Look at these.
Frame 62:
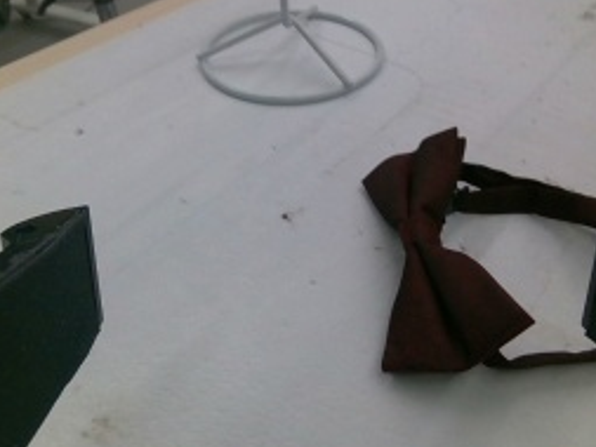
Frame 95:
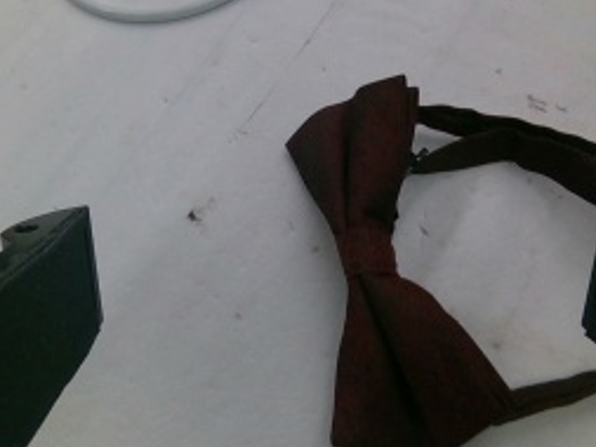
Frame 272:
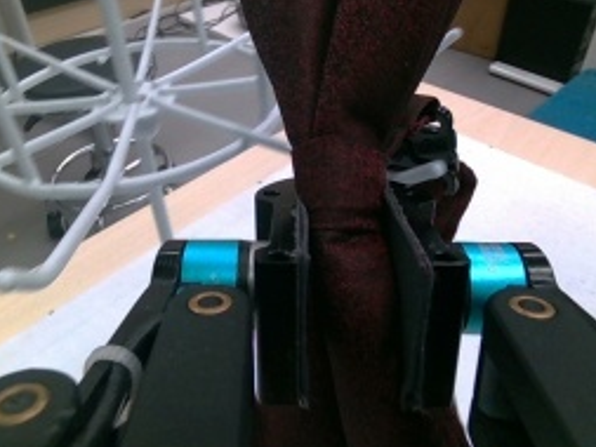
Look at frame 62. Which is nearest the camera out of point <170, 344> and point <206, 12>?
Point <170, 344>

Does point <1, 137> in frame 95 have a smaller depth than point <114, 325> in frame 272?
Yes

